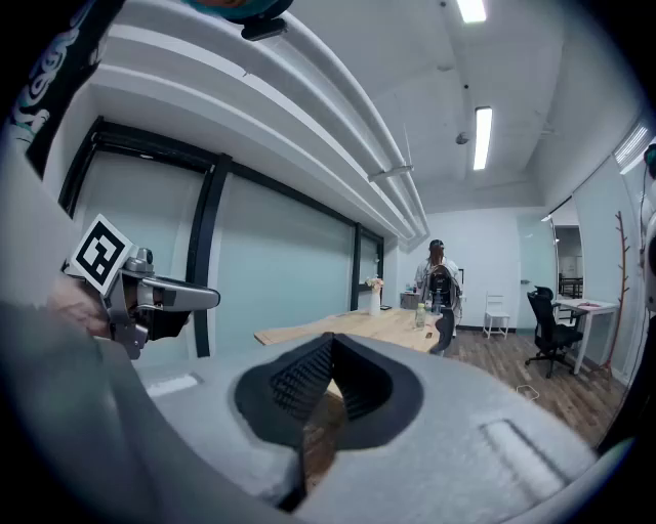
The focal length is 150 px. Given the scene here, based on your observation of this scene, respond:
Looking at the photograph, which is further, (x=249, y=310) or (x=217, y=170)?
(x=249, y=310)

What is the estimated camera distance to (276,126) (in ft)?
2.624

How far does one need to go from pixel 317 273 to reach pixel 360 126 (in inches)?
59.00

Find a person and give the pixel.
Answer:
(440, 279)

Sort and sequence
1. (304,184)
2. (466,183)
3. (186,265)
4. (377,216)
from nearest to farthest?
(186,265)
(304,184)
(377,216)
(466,183)

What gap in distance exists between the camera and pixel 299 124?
827mm

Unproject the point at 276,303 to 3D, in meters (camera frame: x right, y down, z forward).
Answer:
(-0.458, 0.377, 1.239)

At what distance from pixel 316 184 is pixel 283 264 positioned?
0.742m

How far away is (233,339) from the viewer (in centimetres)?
94.4

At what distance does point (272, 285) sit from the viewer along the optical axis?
3.988 feet

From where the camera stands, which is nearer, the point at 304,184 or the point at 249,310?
the point at 249,310

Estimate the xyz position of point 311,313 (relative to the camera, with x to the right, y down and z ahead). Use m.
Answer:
(-0.203, 0.568, 1.544)

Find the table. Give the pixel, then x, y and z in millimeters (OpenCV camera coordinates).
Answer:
[384,325], at (368, 459, 979)

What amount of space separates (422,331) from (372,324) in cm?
33.2

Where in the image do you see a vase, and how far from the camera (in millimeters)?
(376, 297), 1312 millimeters

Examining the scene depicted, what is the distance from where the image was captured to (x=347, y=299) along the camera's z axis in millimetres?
2103

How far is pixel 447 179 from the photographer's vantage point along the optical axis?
125.72 inches

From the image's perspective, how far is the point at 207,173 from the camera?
2.519 ft

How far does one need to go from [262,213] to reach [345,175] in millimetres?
846

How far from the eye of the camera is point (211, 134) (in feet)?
2.047
